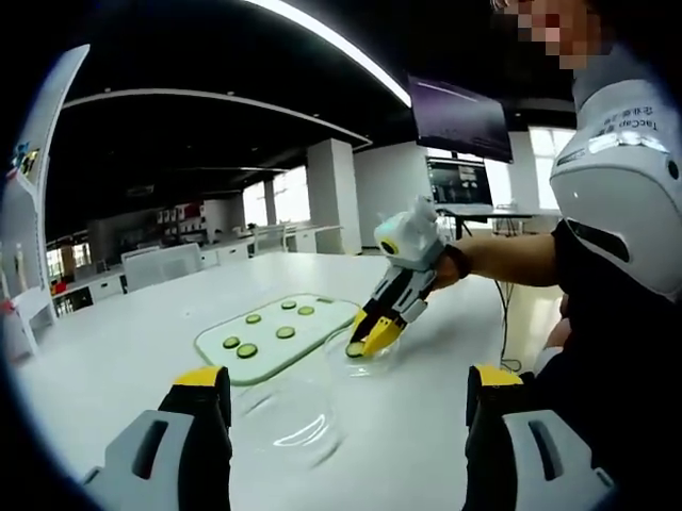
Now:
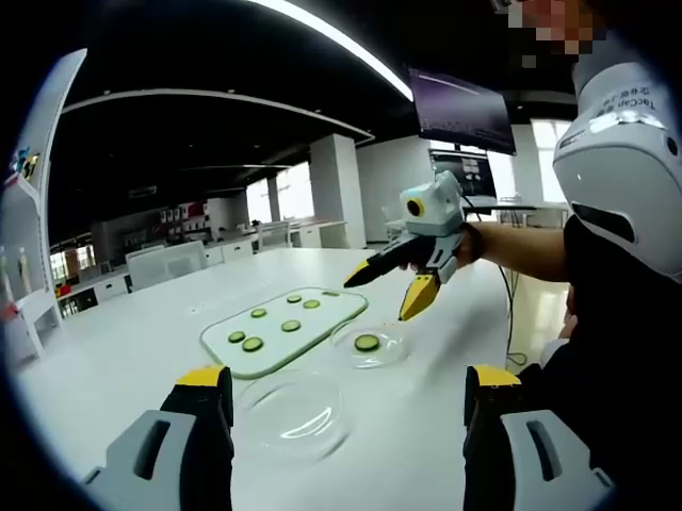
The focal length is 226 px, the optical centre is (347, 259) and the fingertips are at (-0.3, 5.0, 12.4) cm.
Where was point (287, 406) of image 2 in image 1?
[281, 413]
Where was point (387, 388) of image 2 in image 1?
[380, 396]
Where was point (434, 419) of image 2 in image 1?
[427, 428]
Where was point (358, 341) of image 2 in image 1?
[350, 348]
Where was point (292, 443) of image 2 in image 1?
[286, 449]
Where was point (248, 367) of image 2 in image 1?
[243, 374]
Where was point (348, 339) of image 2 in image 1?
[342, 347]
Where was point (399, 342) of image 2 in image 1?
[392, 351]
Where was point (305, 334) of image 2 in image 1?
[299, 341]
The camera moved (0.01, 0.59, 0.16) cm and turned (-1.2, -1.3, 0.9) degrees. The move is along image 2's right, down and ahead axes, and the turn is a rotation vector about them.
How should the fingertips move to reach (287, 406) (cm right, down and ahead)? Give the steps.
Same point in image 1: (281, 413)
Lens distortion: too large to triangulate
Depth ≈ 18.7 cm
Right of the camera ≈ -6.1 cm
Down from the camera ≈ 14.8 cm
Offset = (right, down, depth) - fingertips = (-6.1, 14.8, 18.7) - (-0.3, 5.0, 12.4) = (-5.8, 9.8, 6.3) cm
Between the fingers? no
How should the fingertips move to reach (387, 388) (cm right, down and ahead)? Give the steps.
Same point in image 1: (380, 396)
Lens distortion: too large to triangulate
Depth ≈ 20.5 cm
Right of the camera ≈ 4.1 cm
Down from the camera ≈ 13.3 cm
Offset = (right, down, depth) - fingertips = (4.1, 13.3, 20.5) - (-0.3, 5.0, 12.4) = (4.4, 8.3, 8.1) cm
Between the fingers? no
